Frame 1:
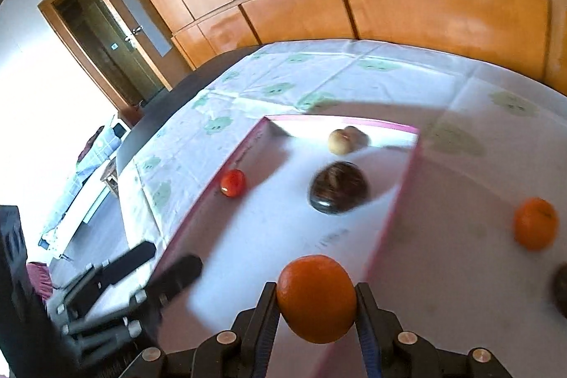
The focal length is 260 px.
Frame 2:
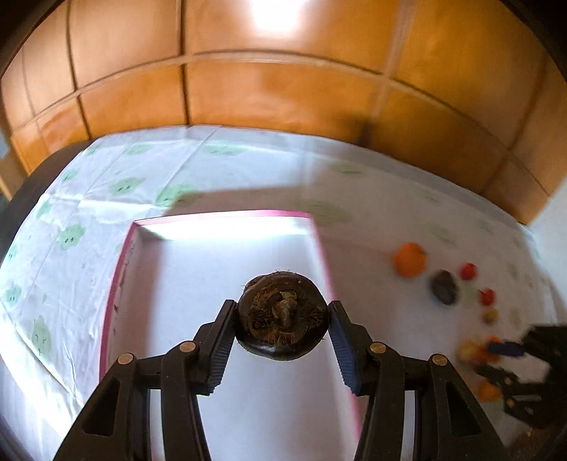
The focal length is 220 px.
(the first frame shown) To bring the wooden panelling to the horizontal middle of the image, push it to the left.
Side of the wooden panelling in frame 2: left.
